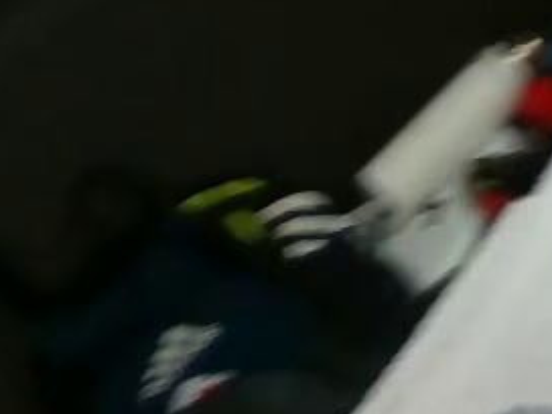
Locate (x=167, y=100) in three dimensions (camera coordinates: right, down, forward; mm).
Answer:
(-115, -114, 1357)

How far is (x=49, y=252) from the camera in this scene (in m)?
1.365

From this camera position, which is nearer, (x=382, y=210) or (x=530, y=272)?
(x=530, y=272)

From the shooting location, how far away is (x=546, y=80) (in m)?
1.310

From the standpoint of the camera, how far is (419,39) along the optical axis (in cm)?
144.1

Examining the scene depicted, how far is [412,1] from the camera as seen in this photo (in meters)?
1.423

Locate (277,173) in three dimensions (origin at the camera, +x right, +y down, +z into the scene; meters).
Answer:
(0.001, -0.038, 1.430)

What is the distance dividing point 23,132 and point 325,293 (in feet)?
1.143

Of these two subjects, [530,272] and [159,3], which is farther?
[159,3]

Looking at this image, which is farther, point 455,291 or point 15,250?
point 15,250

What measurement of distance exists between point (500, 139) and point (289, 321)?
0.300 meters

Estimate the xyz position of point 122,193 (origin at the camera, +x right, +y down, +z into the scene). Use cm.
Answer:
(-16.4, -1.4, 137.3)

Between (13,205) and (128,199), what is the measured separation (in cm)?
12.0

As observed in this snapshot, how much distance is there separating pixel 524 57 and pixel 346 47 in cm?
20.5

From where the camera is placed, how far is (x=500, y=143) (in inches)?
51.72

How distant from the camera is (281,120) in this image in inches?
55.61

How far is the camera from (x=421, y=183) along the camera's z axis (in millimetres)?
1317

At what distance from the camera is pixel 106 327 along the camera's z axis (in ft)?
4.568

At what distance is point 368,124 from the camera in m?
1.453

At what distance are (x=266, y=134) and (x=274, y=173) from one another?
0.047 meters

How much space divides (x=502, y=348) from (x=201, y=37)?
69.4cm
